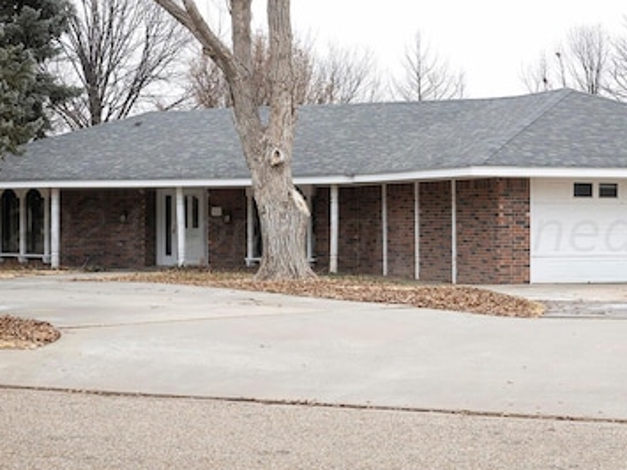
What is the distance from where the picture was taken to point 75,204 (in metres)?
30.0

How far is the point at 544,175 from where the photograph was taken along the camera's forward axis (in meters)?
21.3

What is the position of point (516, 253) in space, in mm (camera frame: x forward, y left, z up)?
(21983, -4397, -402)

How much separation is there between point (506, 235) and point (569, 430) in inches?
583

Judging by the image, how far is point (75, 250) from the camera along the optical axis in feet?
97.8

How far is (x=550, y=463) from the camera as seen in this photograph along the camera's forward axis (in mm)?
6230

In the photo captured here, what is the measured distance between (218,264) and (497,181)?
9697mm

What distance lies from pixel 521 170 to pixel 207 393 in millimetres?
13314

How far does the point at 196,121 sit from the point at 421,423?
25.9 meters

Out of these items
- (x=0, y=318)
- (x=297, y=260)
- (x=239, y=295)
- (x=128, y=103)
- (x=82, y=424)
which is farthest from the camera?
(x=128, y=103)

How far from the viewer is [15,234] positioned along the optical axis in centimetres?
3076

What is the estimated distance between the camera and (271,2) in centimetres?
2169

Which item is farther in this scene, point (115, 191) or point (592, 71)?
point (592, 71)

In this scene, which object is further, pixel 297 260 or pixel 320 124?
pixel 320 124

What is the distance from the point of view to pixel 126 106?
50401mm

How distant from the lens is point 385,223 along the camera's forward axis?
25673 millimetres

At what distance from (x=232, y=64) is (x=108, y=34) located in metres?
29.2

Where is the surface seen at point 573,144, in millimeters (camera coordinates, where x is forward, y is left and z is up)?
(22825, -5862, 2059)

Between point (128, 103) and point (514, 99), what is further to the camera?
point (128, 103)

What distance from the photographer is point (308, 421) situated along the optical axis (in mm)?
7803

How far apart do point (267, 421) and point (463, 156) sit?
15.5 meters

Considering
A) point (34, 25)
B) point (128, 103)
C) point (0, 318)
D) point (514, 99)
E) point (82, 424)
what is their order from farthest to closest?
point (128, 103) → point (34, 25) → point (514, 99) → point (0, 318) → point (82, 424)

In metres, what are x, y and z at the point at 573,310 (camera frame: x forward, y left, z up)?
(15.69, -4.03, -1.17)
